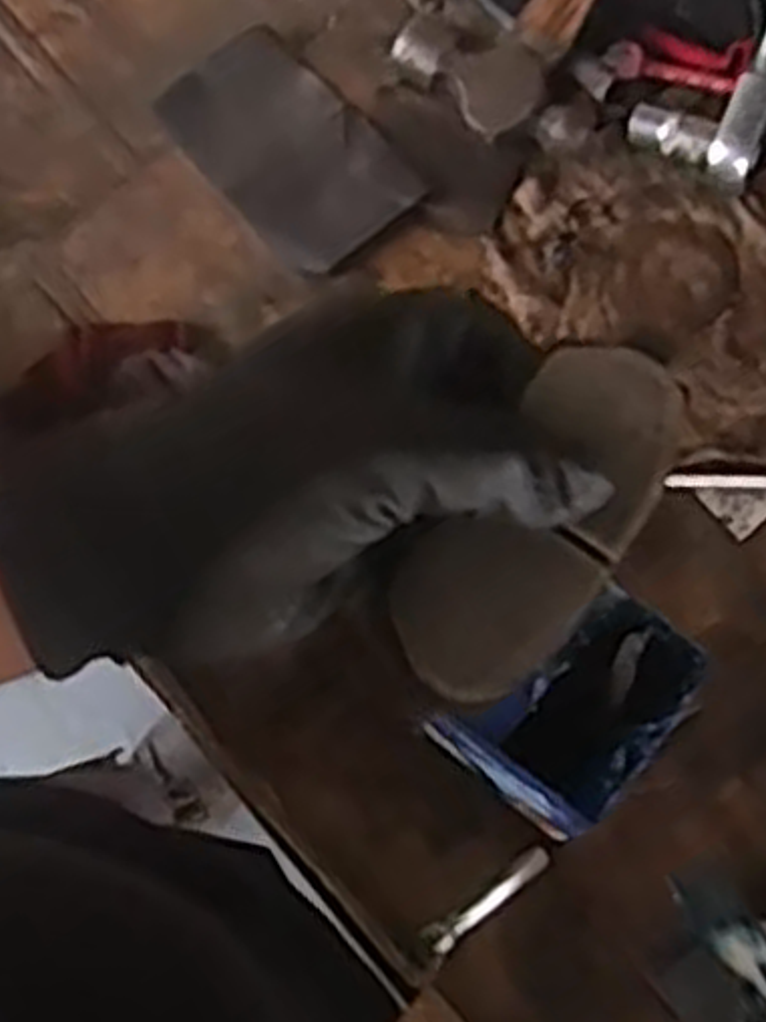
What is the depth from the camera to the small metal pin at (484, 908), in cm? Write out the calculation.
Edge pixels: (425, 952), (545, 848)
True span parallel to the image plane ≈ 6.0 cm
Span in the image = sqrt((545 - 425)^2 + (952 - 848)^2) = 159 px
Focal length ≈ 1410 px
Distance = focal length * true span / span in the image = 1410 * 6.0 / 159 = 53.2 cm
